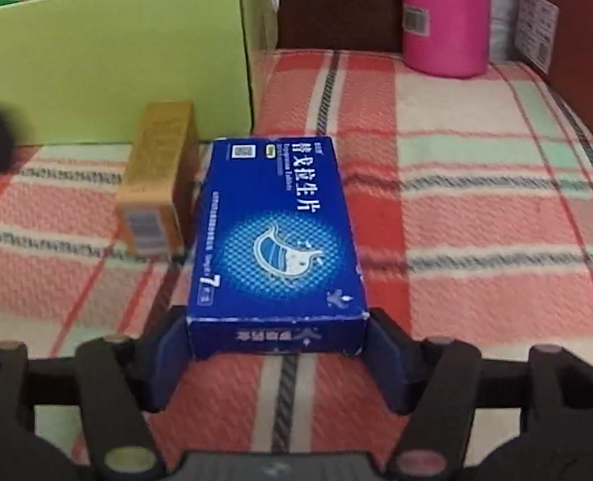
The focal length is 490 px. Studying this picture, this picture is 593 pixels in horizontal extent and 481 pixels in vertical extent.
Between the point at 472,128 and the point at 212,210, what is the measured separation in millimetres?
165

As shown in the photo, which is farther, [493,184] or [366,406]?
[493,184]

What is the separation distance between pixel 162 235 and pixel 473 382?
0.14 meters

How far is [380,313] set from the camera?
0.445 ft

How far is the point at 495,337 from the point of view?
0.17 metres

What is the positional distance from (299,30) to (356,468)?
368 millimetres

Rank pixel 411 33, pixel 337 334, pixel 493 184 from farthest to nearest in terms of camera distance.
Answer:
pixel 411 33 > pixel 493 184 > pixel 337 334

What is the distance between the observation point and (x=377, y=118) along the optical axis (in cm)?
26.9

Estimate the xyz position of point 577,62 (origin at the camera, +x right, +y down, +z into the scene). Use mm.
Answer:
(178, -108, 261)

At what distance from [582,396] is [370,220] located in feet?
0.47

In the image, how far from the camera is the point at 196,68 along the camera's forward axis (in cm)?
23.0

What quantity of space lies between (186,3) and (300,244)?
0.432ft

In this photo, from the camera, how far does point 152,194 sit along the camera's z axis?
0.18m

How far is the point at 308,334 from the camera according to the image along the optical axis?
138 mm

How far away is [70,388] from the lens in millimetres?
89

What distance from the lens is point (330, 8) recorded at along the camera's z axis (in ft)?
1.17

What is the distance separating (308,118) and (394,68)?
9.4cm

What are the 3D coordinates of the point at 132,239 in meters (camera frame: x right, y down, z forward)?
(-0.066, 0.000, 0.193)

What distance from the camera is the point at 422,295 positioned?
181 mm

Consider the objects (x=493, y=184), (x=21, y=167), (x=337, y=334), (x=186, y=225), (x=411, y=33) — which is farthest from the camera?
(x=411, y=33)

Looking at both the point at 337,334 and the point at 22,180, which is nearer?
the point at 337,334

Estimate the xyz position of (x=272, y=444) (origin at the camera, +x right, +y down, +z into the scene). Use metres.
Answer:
(-0.007, 0.061, 0.139)
